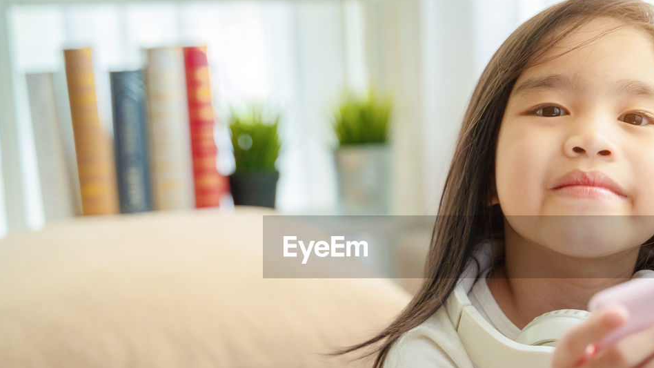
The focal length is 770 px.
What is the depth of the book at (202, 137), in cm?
180.3
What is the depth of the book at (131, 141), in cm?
177.5
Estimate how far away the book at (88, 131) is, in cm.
175.7
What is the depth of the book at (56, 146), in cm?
178.2
